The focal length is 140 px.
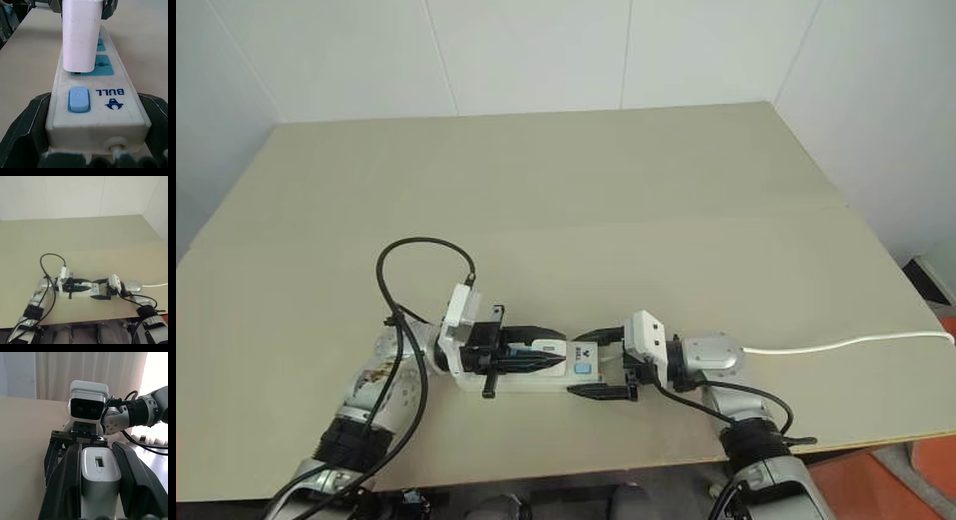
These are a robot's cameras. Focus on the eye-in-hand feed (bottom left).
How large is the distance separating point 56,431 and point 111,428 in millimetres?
131

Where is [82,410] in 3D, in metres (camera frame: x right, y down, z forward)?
(-0.002, -0.031, 0.173)

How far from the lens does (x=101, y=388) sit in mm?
161

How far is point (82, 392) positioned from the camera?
0.160 meters

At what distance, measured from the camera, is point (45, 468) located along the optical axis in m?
0.158

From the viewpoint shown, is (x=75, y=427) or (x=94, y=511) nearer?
(x=94, y=511)

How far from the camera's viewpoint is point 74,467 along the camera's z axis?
7.0 centimetres

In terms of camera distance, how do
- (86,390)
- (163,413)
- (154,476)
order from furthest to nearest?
1. (163,413)
2. (86,390)
3. (154,476)

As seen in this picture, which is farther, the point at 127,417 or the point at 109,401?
the point at 127,417

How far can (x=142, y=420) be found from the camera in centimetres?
27.6

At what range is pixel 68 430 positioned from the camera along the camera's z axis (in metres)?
0.210

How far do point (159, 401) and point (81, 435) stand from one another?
0.612 ft

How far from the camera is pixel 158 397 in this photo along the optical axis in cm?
27.0

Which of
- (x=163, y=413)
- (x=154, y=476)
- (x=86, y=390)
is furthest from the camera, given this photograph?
(x=163, y=413)

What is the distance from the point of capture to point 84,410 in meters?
0.173

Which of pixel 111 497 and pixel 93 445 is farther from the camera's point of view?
pixel 93 445

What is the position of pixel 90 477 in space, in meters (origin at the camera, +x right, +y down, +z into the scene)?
(0.003, 0.021, 0.071)

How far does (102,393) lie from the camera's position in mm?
161

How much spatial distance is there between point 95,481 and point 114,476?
1.1 centimetres

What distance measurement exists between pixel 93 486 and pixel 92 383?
12.8 centimetres

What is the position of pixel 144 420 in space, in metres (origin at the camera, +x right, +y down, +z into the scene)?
(0.121, -0.031, 0.276)

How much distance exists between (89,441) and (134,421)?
0.457 feet

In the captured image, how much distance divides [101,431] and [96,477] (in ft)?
0.467
